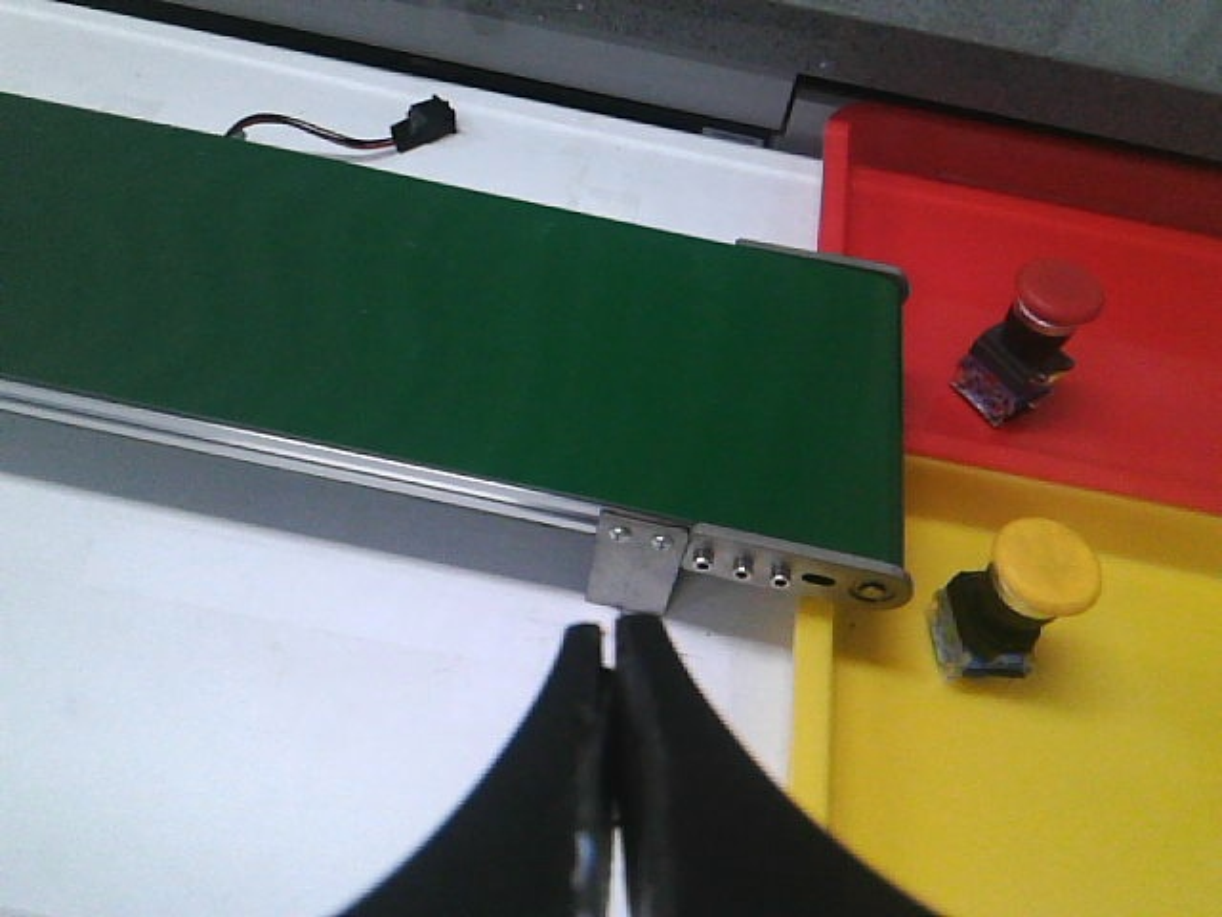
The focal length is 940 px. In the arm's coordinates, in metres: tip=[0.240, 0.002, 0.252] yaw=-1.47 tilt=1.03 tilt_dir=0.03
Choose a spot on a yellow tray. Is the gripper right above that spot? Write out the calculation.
Yellow tray: pixel (1058, 791)
Spot straight below the gripper: below the picture
Offset right in the picture ~ 0.190 m
Offset up in the picture ~ 0.067 m
Picture right, in the arm's axes = (cos(yaw), sin(yaw)) = (cos(-1.47), sin(-1.47)) = (0.101, -0.995)
Picture up, in the arm's axes = (-sin(yaw), cos(yaw)) = (0.995, 0.101)
Move = offset right * picture right + offset up * picture up = 0.190 * (0.101, -0.995) + 0.067 * (0.995, 0.101) = (0.086, -0.182) m
New position = tip + move = (0.240, 0.002) + (0.086, -0.182) = (0.326, -0.180) m
Length of the move = sqrt(0.086**2 + (-0.182)**2) = 0.201 m
Lined up (within 0.02 m)? 0.201 >= 0.02, so no
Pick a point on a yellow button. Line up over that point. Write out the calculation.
Yellow button: pixel (1045, 568)
Spot straight below the gripper: below the picture
Offset right in the picture ~ 0.166 m
Offset up in the picture ~ 0.119 m
Picture right, in the arm's axes = (cos(yaw), sin(yaw)) = (cos(-1.47), sin(-1.47)) = (0.101, -0.995)
Picture up, in the arm's axes = (-sin(yaw), cos(yaw)) = (0.995, 0.101)
Move = offset right * picture right + offset up * picture up = 0.166 * (0.101, -0.995) + 0.119 * (0.995, 0.101) = (0.135, -0.153) m
New position = tip + move = (0.240, 0.002) + (0.135, -0.153) = (0.375, -0.151) m
Length of the move = sqrt(0.135**2 + (-0.153)**2) = 0.204 m
Lined up already (within 0.02 m)? 0.204 >= 0.02, so no
